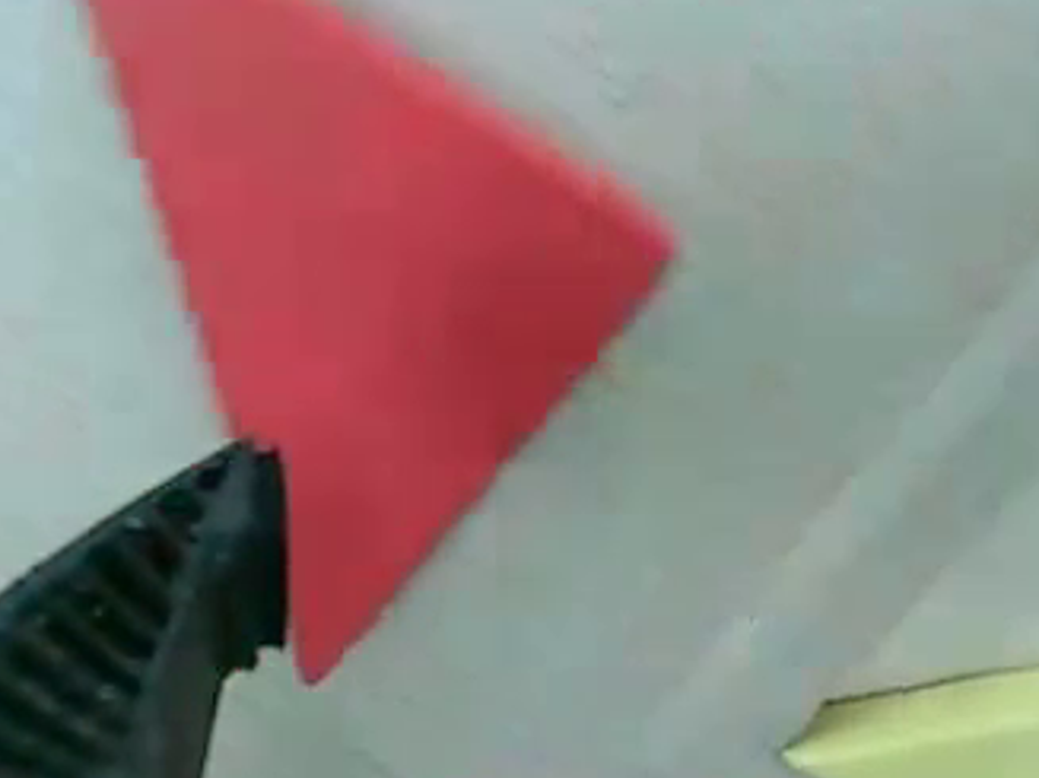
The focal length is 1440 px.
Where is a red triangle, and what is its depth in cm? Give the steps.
Location: (405, 271)
Edges: (178, 263), (546, 142)
Size in pixels = √((546 - 178)² + (263 - 142)²) = 387 px
Real size ≈ 4.1 cm
Depth = focal length × real size / size in pixels = 1440 × 4.1 / 387 = 15.3 cm
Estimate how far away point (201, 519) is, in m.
0.117
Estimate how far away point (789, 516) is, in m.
0.164
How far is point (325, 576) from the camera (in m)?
0.172
